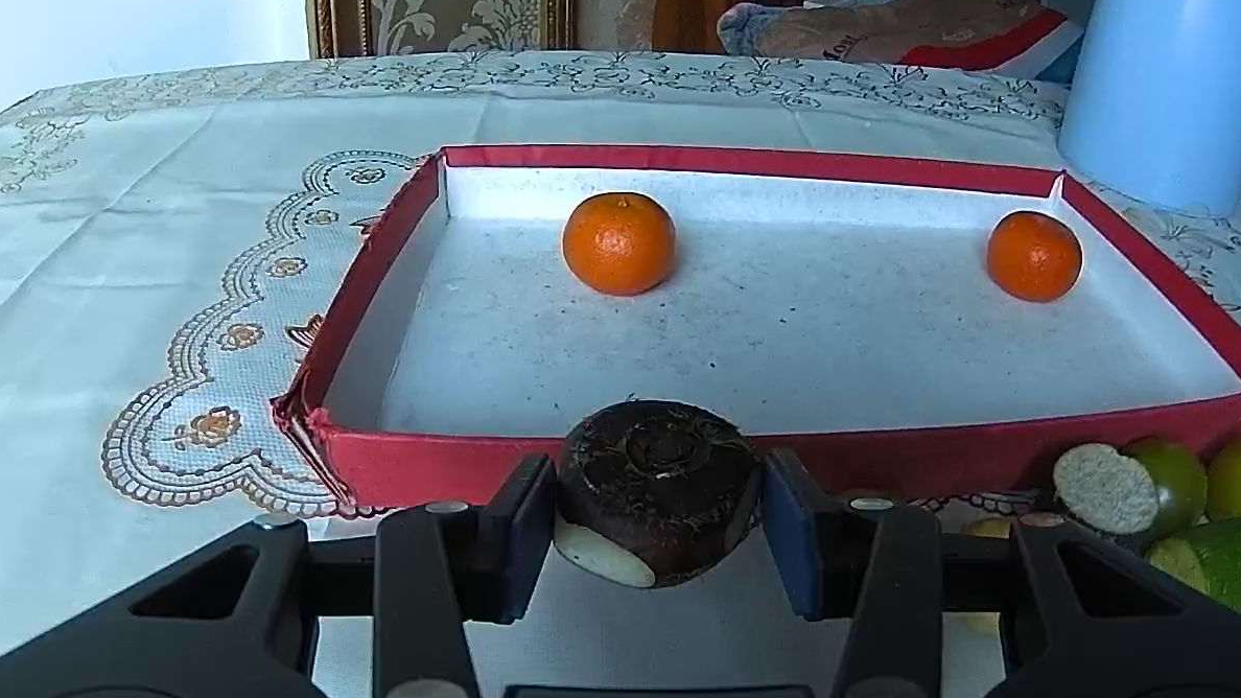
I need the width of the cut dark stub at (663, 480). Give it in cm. Around 3.5 cm, I'd say.
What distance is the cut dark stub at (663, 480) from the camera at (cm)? About 13.1 cm from the camera.
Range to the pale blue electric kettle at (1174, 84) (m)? Its depth is about 0.415 m.
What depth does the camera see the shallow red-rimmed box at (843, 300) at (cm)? I'd say 30.7 cm.
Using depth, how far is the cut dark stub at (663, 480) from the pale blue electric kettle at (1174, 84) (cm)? It comes to 46.8 cm.
